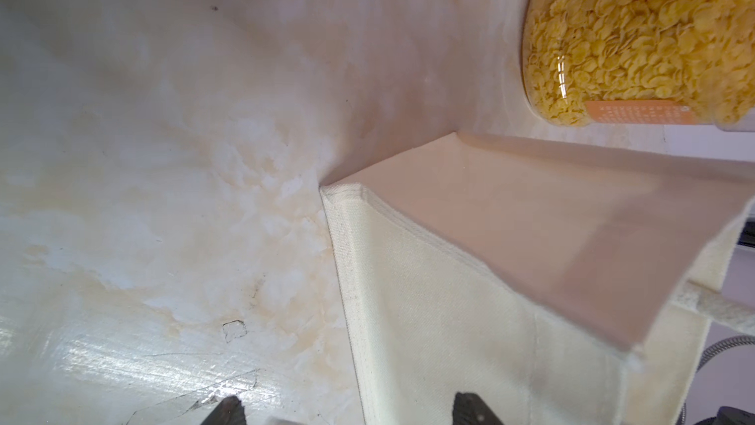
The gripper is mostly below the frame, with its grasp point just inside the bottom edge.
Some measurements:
With respect to the fingers, the jar @ (x=667, y=34) is located on the right.
In the eye-in-hand camera, the up/down gap between the gripper's aim and the jar @ (x=667, y=34) is 97 millimeters up.
Measured along the approach axis, the fingertips are short of the jar @ (x=667, y=34) by 169 millimeters.
